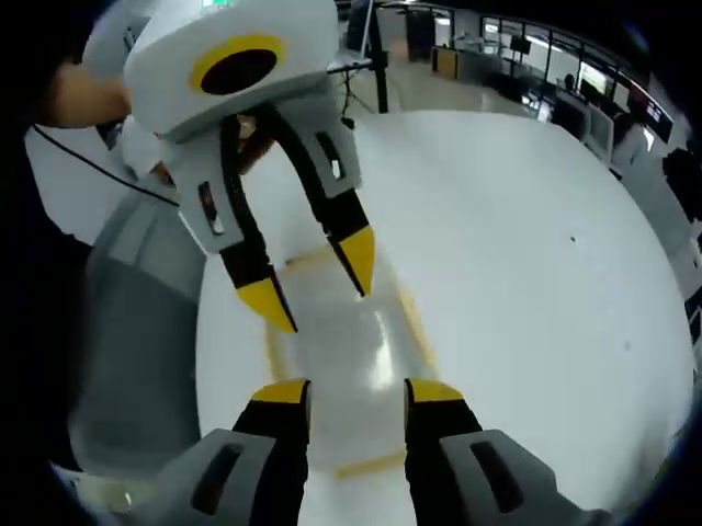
Prompt: Estimate how far from the lens point (x=279, y=293) is. Measure in meters. Reply in plain English.
Response: 0.127 metres or so.

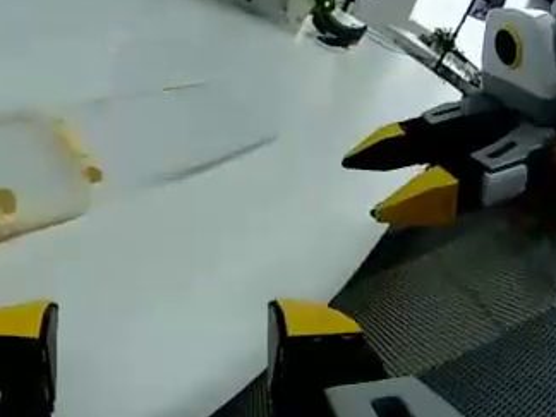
Prompt: Estimate how far from the lens point (x=4, y=50) is. Measure in meters. Reply in plain English.
Response: 0.262 metres or so.

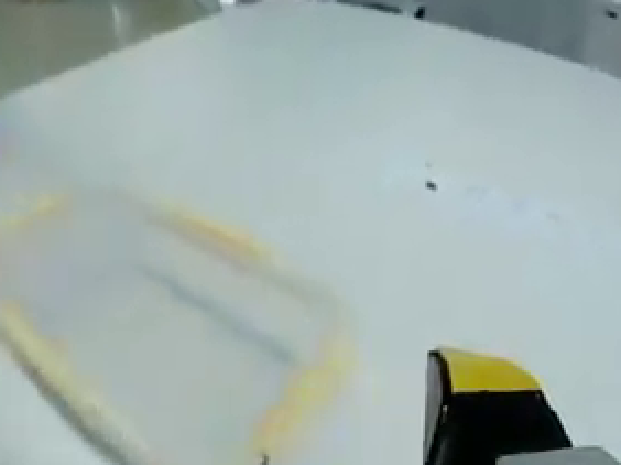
Prompt: Estimate how far from the lens point (x=14, y=36) is. Measure in meters. Reply in plain English.
Response: 2.818 metres or so.

